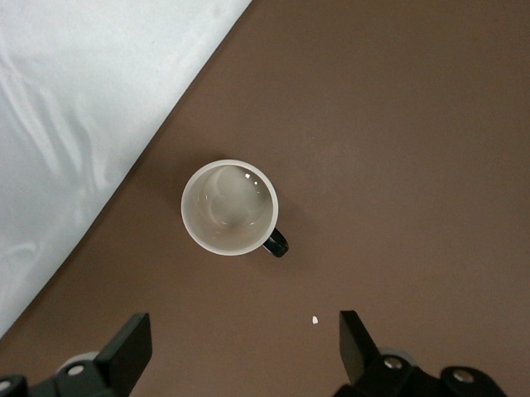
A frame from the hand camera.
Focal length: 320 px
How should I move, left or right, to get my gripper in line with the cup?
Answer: left
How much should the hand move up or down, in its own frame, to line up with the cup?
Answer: up: 2.4 centimetres
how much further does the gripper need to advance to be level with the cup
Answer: 23.9 centimetres
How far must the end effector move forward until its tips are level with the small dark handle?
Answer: 17.2 centimetres
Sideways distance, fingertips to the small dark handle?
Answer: right: 2.3 centimetres
